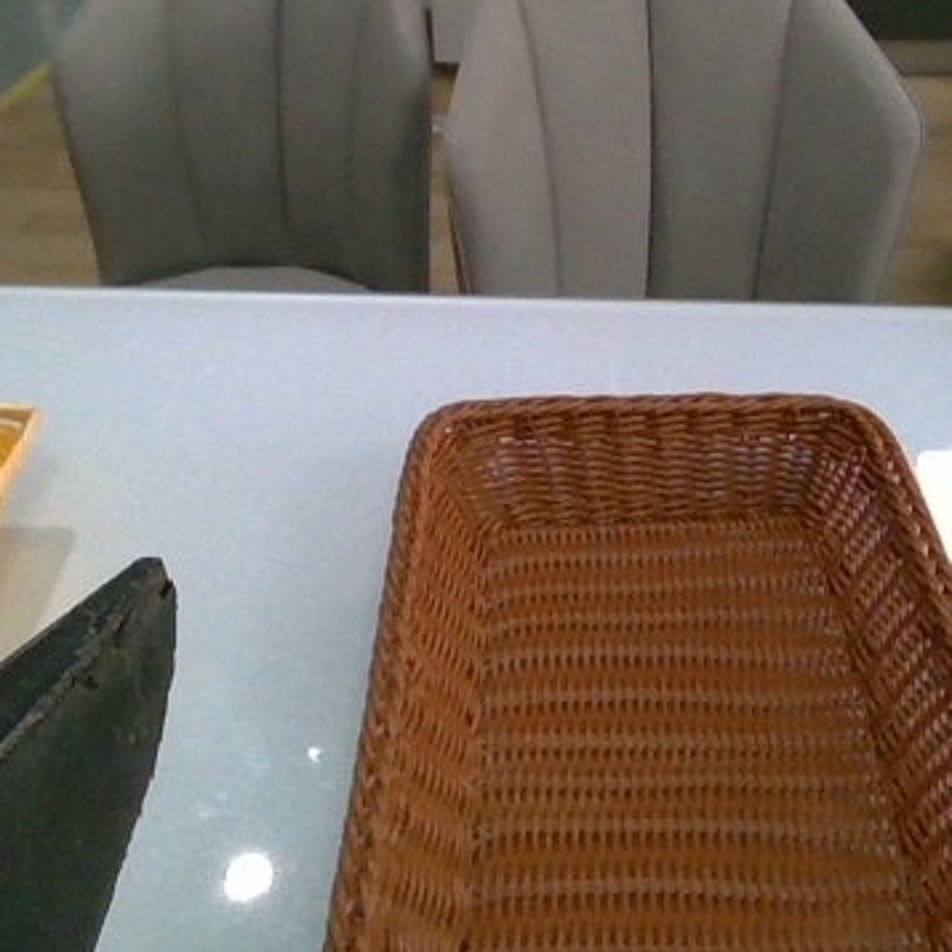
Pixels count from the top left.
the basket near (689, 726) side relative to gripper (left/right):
right
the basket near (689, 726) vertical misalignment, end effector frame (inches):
down 12.4
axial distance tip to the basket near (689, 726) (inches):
9.9
